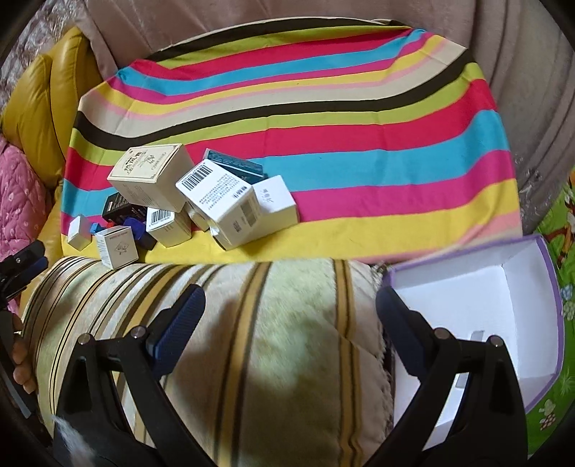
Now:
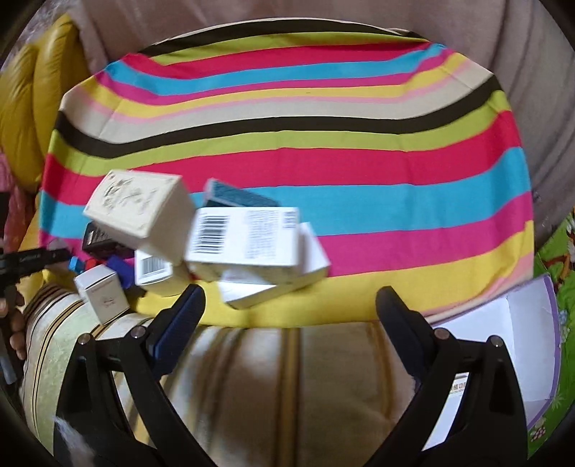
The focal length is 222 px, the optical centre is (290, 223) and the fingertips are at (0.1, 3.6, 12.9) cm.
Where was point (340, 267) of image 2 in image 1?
[311, 214]
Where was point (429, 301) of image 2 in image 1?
[398, 245]
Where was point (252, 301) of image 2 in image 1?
[236, 243]
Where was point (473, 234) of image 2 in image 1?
[445, 190]
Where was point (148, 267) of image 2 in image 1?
[156, 217]
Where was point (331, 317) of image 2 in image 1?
[299, 254]
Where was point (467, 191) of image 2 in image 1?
[440, 153]
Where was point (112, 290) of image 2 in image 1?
[126, 239]
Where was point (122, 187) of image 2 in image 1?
[139, 156]
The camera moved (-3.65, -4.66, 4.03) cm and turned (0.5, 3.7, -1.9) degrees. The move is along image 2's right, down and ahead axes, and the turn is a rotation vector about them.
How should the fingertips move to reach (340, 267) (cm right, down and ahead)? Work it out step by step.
Same point in image 1: (311, 214)
Lens distortion: small
Without the rotation = (311, 214) rotated by (-0.5, -3.7, 1.9) degrees = (297, 216)
Parallax in y = 216 - 267 = -51 px
Pixels from centre = 216 - 223 = -7 px
Depth = (focal length * move down - pixels from centre * move ahead) / parallax = (222 * (-4.66) - (-7) * 4.03) / (-51) = (-1034.52 - (-28.21)) / (-51) = -1006.31 / (-51) = 19.7 cm
Right of the camera = (x - centre x) * depth / focal length = (340 - 290) * 19.7 / 222 = 4.4 cm
Down from the camera = (y - centre y) * depth / focal length = (267 - 223) * 19.7 / 222 = 3.9 cm
Offset = (right, down, depth) - fingertips = (4.4, 3.9, 19.7) - (0.1, 3.6, 12.9) = (4.3, 0.3, 6.8) cm
Is that point where the fingertips would close? no
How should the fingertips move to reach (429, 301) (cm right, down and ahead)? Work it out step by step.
Same point in image 1: (398, 245)
Lens distortion: too large to triangulate
Depth by eye ~ 17.1 cm
Right of the camera ~ 13.1 cm
Down from the camera ~ 7.3 cm
Offset = (right, down, depth) - fingertips = (13.1, 7.3, 17.1) - (0.1, 3.6, 12.9) = (13.0, 3.7, 4.2) cm
Is that point where the fingertips would close? no
